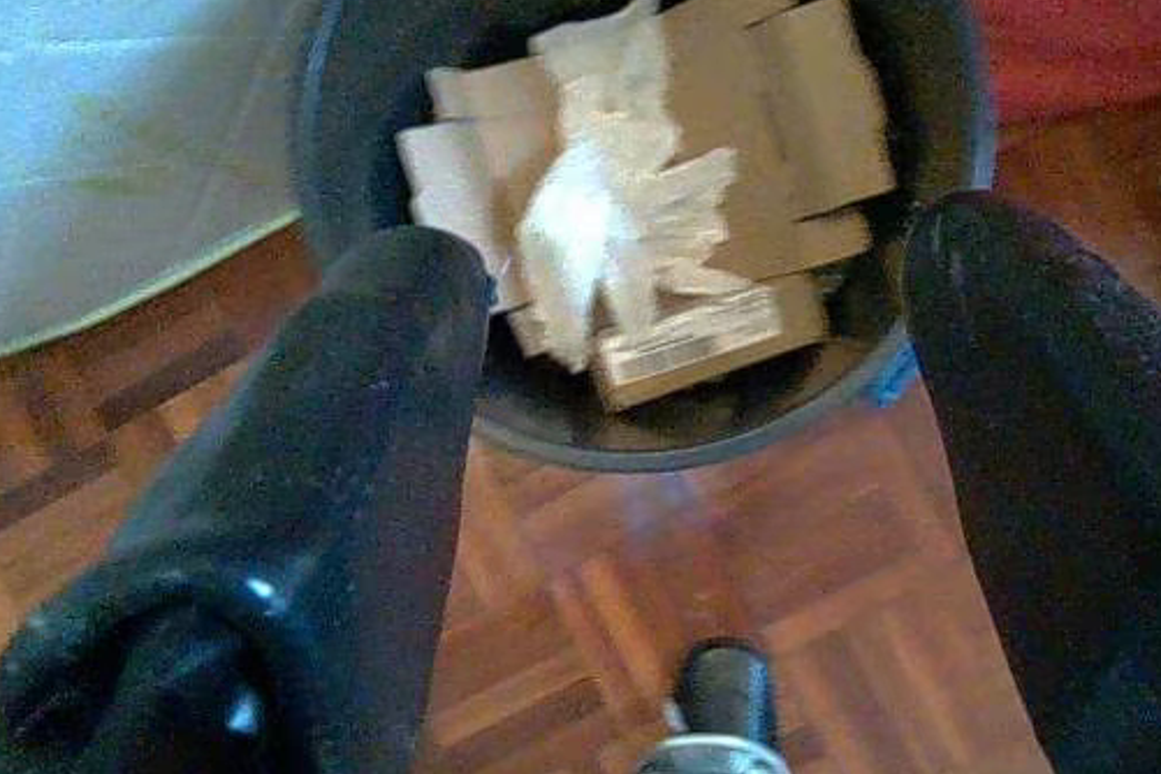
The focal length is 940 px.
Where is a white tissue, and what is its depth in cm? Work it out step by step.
Location: (629, 225)
Edge pixels: (556, 29), (657, 291)
Apparent size = √((657 - 556)² + (291 - 29)²) = 281 px
True size ≈ 14.5 cm
Depth = focal length · true size / apparent size = 940 · 14.5 / 281 = 48.5 cm
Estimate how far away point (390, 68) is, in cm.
44.4
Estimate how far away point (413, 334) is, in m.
0.072
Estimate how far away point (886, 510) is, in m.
0.660
